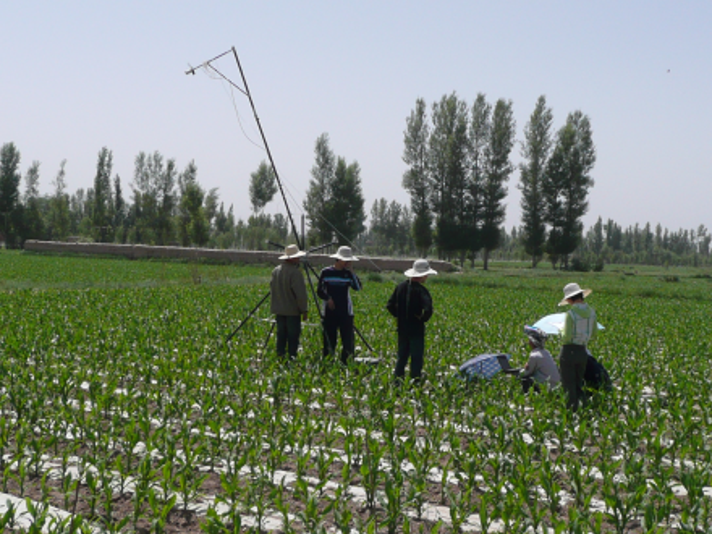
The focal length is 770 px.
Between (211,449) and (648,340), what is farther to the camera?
(648,340)

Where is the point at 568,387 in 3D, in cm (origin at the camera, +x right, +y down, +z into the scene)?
(247, 140, 875)

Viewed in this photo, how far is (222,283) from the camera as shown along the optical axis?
35736mm

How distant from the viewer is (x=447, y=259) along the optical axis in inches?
2492

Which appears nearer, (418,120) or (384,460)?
(384,460)

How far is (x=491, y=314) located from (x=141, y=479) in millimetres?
16737

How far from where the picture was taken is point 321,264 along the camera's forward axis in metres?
50.8

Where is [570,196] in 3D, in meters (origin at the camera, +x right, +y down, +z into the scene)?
(17.61, -5.76, 62.03)

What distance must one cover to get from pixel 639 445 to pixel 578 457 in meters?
1.07

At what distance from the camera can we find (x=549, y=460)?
253 inches

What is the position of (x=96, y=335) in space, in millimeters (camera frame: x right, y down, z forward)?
(-4634, 1239, 14219)

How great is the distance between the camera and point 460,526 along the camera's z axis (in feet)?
16.9

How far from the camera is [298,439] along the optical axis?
757 cm

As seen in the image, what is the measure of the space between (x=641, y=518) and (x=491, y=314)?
632 inches

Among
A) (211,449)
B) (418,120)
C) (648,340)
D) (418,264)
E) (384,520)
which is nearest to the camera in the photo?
(384,520)

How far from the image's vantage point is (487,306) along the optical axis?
24.7 m

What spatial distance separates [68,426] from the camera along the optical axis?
7.84m

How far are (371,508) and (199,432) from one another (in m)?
2.26

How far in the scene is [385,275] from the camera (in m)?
41.0

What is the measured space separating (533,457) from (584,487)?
790 mm

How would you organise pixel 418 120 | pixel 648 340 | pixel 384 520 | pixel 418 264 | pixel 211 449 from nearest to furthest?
pixel 384 520
pixel 211 449
pixel 418 264
pixel 648 340
pixel 418 120

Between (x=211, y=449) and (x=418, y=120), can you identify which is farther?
(x=418, y=120)

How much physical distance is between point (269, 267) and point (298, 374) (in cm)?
4348
